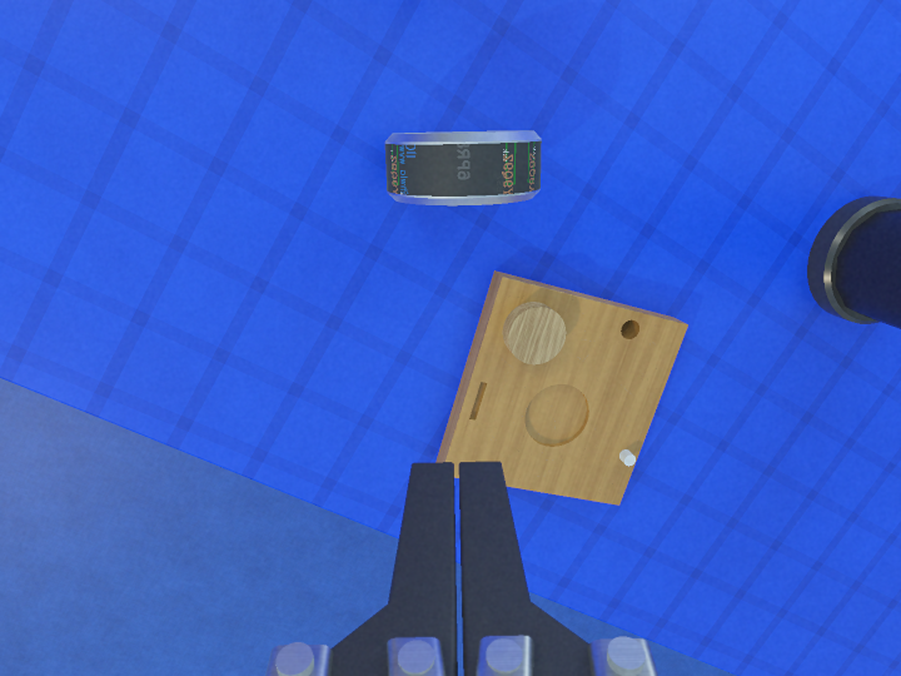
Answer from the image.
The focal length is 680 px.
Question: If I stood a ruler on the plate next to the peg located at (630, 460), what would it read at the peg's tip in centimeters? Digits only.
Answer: 0.8

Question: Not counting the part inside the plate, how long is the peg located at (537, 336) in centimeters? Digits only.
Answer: 1.3

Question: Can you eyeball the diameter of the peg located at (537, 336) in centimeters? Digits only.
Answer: 3.8

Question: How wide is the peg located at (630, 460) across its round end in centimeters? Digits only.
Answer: 0.9

